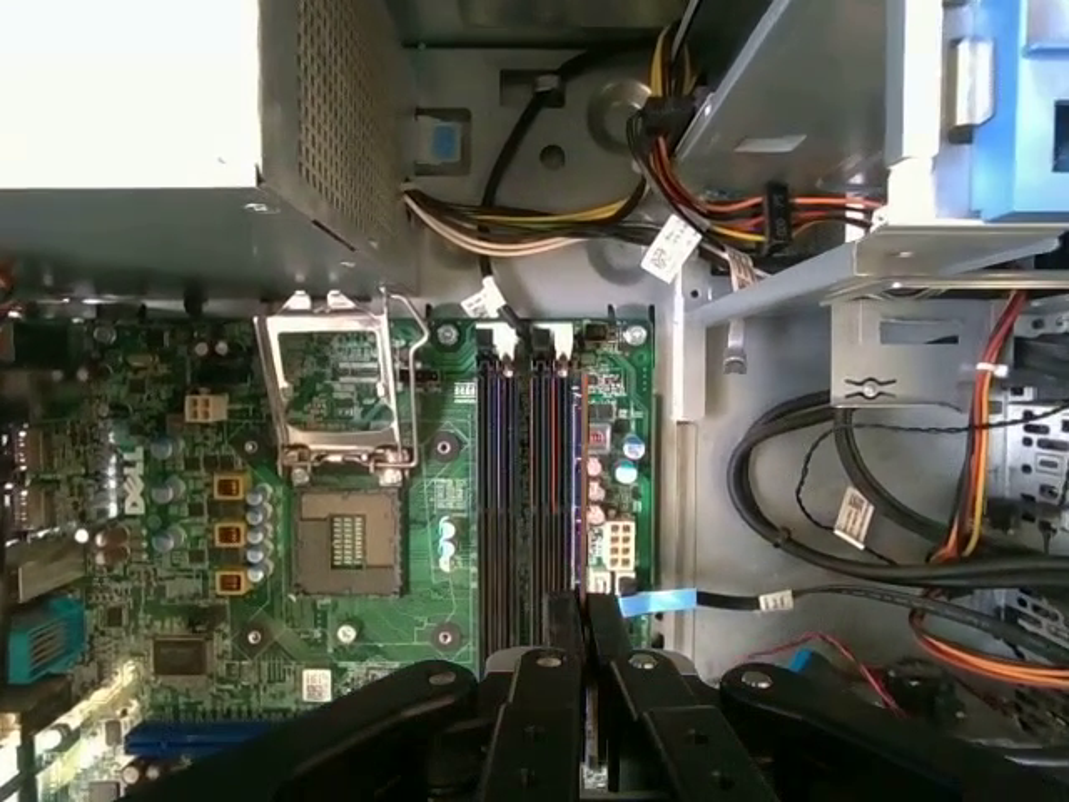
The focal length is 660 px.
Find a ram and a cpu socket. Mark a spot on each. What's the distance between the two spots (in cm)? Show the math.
Ram: pixel (580, 485), depth ≈ 24.8 cm
Cpu socket: pixel (343, 545), depth ≈ 25.6 cm
Difference across the image ≈ 9.5 cm
Depth difference = 25.6 − 24.8 = 0.8 cm
Straight-line distance = √(difference across the image² + depth difference²) = √(9.5² + 0.8²) = 9.5 cm
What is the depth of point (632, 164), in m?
0.258
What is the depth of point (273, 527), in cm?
25.6
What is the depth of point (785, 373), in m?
0.268
